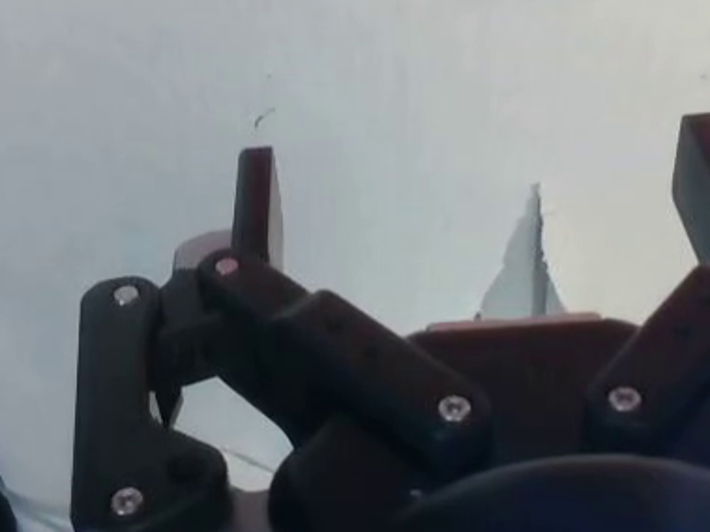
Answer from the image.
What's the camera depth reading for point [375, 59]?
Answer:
584 millimetres.
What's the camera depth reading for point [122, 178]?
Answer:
640 millimetres.
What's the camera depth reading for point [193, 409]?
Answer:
764 millimetres.
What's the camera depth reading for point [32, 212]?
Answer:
658 millimetres.
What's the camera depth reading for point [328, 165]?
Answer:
629 millimetres.
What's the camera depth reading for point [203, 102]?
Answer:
605 millimetres.
